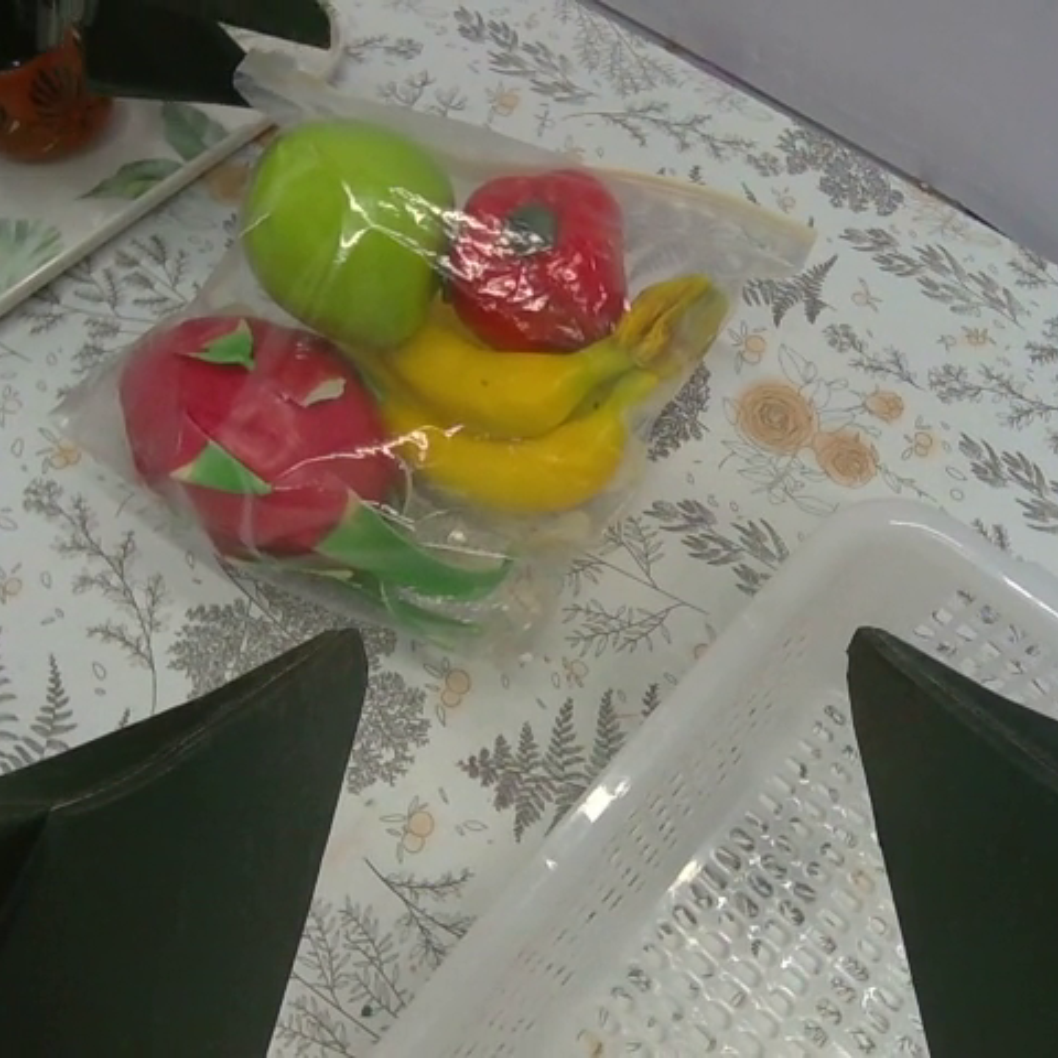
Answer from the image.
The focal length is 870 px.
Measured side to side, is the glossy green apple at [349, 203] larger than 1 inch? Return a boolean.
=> true
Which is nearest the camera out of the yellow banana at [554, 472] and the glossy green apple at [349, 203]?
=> glossy green apple
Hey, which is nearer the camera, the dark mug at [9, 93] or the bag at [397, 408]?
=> bag
